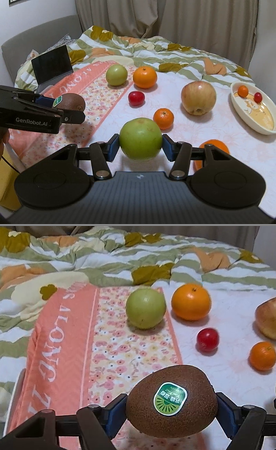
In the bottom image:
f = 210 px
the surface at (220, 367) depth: 247 mm
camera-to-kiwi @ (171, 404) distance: 121 mm
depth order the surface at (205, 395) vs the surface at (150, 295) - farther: The surface at (150, 295)
